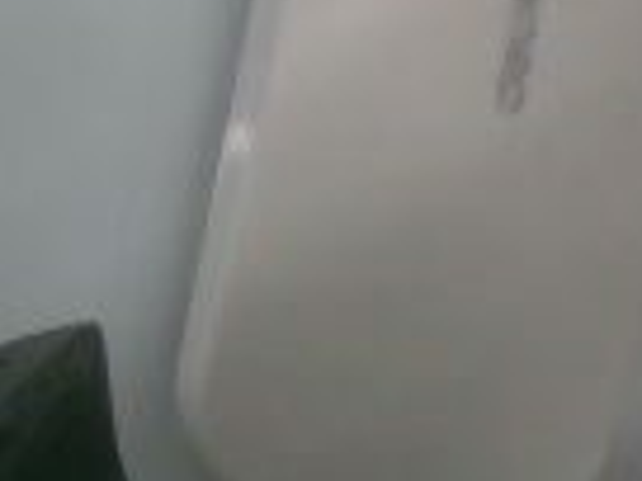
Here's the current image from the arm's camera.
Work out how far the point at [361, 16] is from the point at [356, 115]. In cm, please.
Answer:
1.3 centimeters
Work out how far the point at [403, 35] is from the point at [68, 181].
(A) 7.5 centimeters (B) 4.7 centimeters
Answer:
B
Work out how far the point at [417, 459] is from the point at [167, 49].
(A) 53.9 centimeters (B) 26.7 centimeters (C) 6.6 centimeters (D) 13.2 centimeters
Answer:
C
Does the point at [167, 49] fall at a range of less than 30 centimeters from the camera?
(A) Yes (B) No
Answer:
A
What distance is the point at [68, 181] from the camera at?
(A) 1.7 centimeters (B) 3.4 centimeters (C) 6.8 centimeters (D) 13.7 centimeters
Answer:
D
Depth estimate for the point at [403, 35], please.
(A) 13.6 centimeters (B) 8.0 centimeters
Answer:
A
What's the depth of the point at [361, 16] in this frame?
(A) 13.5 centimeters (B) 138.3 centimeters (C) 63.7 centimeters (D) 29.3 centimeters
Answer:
A
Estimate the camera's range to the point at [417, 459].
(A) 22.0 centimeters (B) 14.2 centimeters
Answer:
B
